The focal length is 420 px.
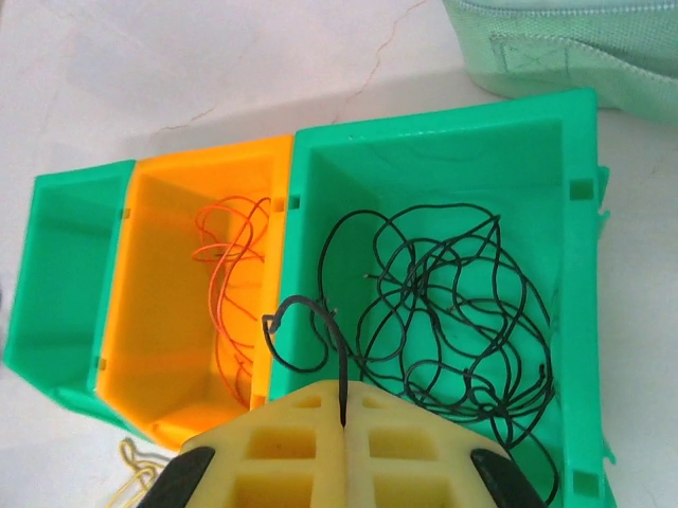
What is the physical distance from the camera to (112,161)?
0.40 meters

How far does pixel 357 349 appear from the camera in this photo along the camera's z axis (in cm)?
22.4

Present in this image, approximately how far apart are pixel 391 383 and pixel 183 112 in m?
0.29

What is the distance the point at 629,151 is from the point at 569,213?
95 millimetres

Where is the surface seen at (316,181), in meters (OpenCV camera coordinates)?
(-0.009, -0.033, 0.189)

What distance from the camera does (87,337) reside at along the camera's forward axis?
0.34 metres

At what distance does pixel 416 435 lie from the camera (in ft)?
0.23

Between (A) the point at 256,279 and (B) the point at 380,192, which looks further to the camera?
(A) the point at 256,279

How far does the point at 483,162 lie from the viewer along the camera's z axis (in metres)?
0.18

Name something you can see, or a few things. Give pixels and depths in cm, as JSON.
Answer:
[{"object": "green bin", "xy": [424, 159], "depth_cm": 18.0}]

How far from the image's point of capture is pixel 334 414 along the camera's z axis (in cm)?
7.5

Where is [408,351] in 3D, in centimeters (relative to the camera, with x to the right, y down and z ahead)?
(3.9, 5.3, 22.7)

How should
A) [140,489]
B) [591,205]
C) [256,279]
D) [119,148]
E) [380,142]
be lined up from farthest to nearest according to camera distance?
[119,148]
[140,489]
[256,279]
[380,142]
[591,205]

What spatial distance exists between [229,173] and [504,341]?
167mm

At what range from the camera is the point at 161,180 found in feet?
0.83

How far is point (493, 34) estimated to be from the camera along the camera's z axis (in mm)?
171

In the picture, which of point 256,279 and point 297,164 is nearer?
point 297,164

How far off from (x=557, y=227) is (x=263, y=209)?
179 mm
